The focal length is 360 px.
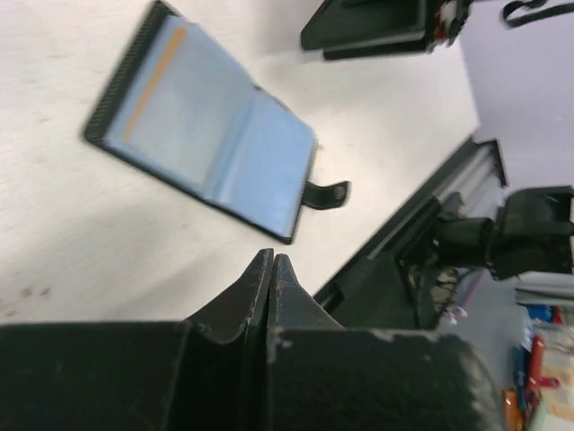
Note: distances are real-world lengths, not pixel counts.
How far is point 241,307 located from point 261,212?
0.169 meters

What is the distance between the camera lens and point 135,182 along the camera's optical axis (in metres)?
0.206

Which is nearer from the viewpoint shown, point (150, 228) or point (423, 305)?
point (150, 228)

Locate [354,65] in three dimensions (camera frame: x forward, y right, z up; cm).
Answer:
(36.6, 7.0, 15.5)

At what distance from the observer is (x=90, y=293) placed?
18.5 centimetres

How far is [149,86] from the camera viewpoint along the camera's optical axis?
0.214m

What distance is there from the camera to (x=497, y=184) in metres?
0.651

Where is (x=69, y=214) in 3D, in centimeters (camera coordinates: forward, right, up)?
(18.1, -11.2, 0.1)

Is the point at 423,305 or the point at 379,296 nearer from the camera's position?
the point at 379,296

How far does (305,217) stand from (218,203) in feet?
0.303

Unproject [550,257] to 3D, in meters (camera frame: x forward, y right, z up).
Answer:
(0.336, 0.252, -0.040)

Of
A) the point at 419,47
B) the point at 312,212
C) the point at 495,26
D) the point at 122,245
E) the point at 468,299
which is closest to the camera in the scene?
the point at 122,245

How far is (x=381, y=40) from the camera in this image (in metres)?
0.217

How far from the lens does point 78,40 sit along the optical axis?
191mm

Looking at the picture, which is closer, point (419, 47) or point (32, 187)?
point (32, 187)

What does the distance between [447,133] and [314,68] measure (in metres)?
0.283

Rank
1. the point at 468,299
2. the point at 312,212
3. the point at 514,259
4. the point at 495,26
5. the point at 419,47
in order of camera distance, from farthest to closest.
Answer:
the point at 495,26 → the point at 468,299 → the point at 514,259 → the point at 312,212 → the point at 419,47

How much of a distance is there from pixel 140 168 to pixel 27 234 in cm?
6.7

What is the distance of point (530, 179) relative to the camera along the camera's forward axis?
631 millimetres

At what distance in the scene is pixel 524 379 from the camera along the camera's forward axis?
0.607 meters

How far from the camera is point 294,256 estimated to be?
0.288 m

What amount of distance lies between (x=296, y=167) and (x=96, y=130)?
0.476ft

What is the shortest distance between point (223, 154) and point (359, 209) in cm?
16.5
